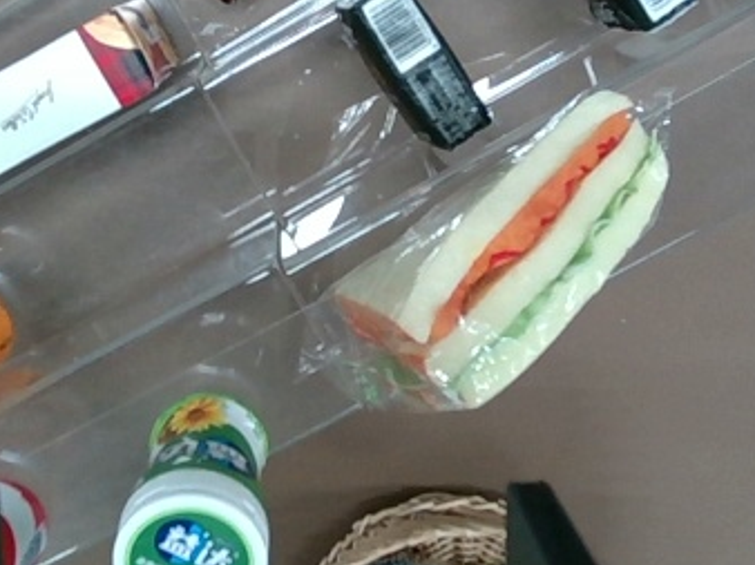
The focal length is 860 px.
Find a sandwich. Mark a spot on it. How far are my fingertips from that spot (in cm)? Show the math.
Where the fingertips would meet: at (262, 491), depth ≈ 15.5 cm
Sandwich: at (481, 284), depth ≈ 28.4 cm
Ahead = object depth − fingertip depth = 28.4 − 15.5 = 12.9 cm
Right of the fingertips ≈ 6.4 cm
Down from the fingertips ≈ -2.4 cm
Straight-line distance = √(ahead² + right² + down²) = √(12.9² + 6.4² + (-2.4)²) = 14.6 cm
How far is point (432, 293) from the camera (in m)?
0.267
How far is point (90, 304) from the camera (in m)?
0.522
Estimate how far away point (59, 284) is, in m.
0.520
